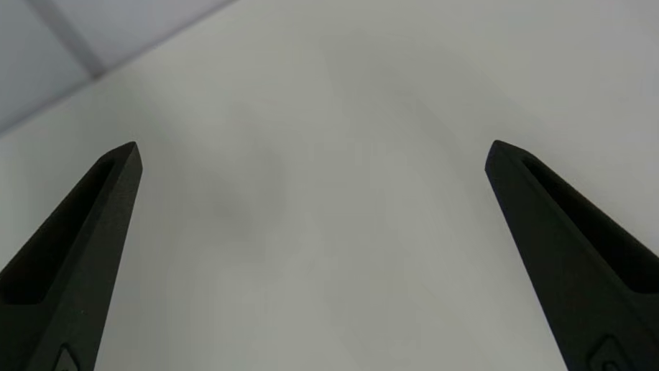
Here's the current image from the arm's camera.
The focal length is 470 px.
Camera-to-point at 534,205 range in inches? The camera is separated from the point at 534,205 by 4.1 inches.
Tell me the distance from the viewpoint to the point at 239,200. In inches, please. In this image, the depth of the point at 239,200 is roughly 13.3 inches.
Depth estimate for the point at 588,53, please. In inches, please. Along the camera's viewing axis, the point at 588,53 is 14.8 inches out.
